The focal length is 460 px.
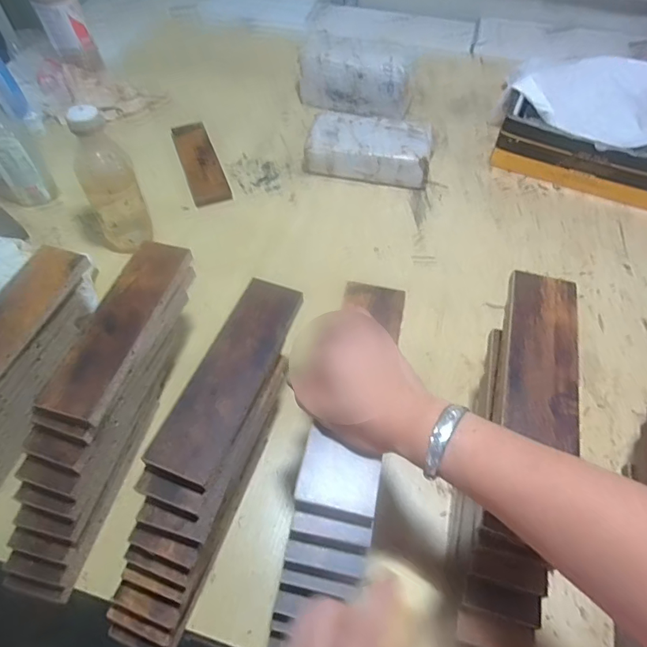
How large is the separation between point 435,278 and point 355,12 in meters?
0.911

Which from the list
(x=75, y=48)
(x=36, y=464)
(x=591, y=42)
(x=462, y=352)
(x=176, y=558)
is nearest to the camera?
(x=176, y=558)

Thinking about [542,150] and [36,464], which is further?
[542,150]

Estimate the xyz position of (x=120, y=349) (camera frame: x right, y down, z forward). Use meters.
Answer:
(-0.201, 0.025, 0.453)

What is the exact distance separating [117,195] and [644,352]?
2.419 ft

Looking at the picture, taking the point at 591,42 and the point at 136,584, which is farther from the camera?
the point at 591,42

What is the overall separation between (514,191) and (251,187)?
0.454 metres

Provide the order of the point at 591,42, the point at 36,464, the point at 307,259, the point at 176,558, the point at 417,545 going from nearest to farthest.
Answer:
the point at 176,558 → the point at 36,464 → the point at 417,545 → the point at 307,259 → the point at 591,42

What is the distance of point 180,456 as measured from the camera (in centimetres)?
38.8

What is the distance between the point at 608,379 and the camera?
0.604 m

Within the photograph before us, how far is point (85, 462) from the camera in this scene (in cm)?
42.9

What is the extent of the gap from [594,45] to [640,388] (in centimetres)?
105.6

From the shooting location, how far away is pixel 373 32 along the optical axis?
1.176 metres

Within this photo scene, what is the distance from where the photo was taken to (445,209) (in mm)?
777

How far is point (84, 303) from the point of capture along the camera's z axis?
60.4cm

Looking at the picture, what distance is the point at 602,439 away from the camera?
548mm

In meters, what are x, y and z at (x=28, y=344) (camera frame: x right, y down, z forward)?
(-0.316, 0.022, 0.490)

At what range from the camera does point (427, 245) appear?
0.733 metres

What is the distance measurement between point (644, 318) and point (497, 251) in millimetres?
219

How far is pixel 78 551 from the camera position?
44.9 cm

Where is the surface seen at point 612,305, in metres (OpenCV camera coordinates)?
(0.411, -0.026, 0.664)

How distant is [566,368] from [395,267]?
33.6 cm
